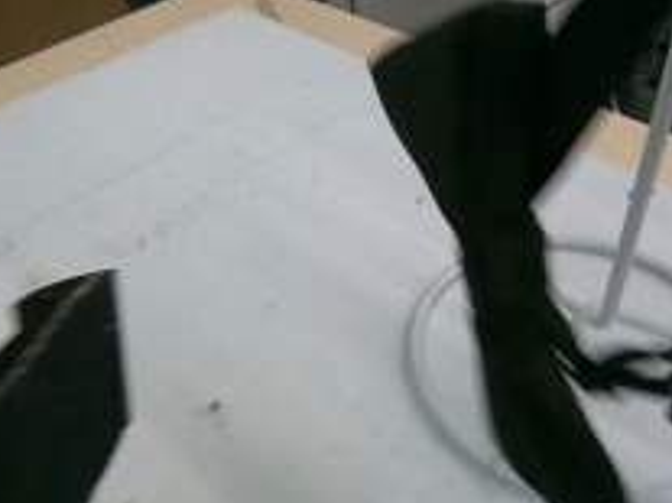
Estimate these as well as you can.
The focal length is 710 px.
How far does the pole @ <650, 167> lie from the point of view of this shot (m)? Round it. 0.21 m
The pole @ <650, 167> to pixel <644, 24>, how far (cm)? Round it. 10 cm
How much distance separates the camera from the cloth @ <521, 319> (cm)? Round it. 14 cm
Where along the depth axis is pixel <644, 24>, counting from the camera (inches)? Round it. 5 in
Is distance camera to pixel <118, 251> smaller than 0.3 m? No
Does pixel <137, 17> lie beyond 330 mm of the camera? Yes
